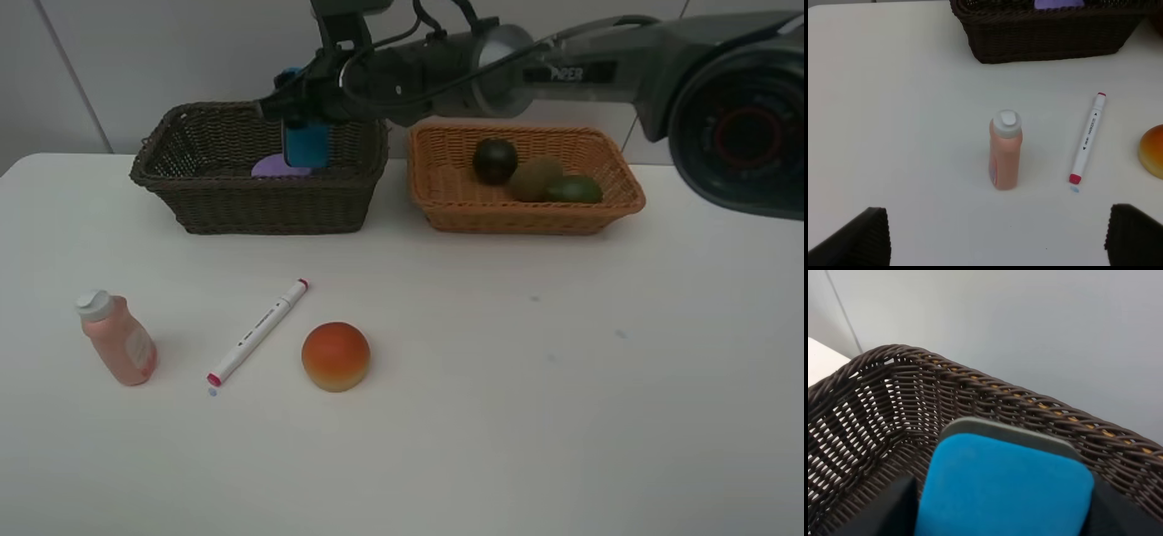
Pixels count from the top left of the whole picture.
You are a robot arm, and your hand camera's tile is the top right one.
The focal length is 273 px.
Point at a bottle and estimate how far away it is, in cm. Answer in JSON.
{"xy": [1006, 150], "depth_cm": 31.3}
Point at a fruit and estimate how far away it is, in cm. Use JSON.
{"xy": [1153, 151], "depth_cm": 37.3}
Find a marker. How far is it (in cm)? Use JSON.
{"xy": [1088, 139], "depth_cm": 41.3}
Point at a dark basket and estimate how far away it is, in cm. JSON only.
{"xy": [1046, 36], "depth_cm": 47.3}
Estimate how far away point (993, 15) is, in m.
0.418
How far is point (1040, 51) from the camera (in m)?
0.505
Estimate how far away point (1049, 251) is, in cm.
33.0
